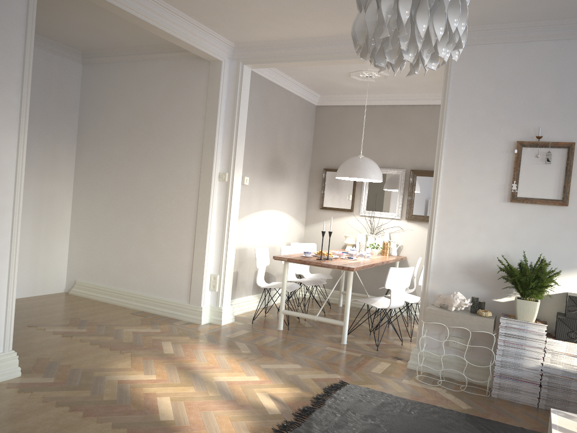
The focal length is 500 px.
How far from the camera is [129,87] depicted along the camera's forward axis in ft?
18.0

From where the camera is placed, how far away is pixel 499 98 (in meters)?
3.90

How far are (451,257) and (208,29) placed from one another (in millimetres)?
2917

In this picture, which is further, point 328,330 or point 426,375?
point 328,330

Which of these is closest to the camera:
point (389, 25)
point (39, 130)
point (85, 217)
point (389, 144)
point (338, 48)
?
point (389, 25)

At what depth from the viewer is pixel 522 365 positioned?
3.58m

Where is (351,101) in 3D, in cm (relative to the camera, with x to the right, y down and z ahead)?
(84, -164, 664)

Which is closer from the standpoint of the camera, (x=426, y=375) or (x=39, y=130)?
(x=426, y=375)

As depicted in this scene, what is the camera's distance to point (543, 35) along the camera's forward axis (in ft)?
12.2

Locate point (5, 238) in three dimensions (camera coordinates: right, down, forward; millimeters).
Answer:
(-1759, 89, 3103)

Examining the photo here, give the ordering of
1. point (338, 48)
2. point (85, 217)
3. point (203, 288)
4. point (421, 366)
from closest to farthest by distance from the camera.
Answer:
point (421, 366) < point (338, 48) < point (203, 288) < point (85, 217)

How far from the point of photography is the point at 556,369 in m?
3.48

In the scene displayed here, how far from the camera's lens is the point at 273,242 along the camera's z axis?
6220 millimetres

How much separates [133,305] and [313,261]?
2.05 meters

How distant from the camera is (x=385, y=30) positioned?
4.72 feet

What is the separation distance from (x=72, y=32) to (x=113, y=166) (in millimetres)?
1403

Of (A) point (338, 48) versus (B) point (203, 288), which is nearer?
(A) point (338, 48)

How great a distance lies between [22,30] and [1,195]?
1026mm

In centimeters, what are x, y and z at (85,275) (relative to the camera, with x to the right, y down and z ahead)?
(-234, 59, 576)

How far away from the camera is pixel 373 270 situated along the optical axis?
6.54m

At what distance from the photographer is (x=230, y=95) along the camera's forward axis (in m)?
5.03

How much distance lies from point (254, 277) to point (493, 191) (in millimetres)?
2946

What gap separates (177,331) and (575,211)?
11.3 feet
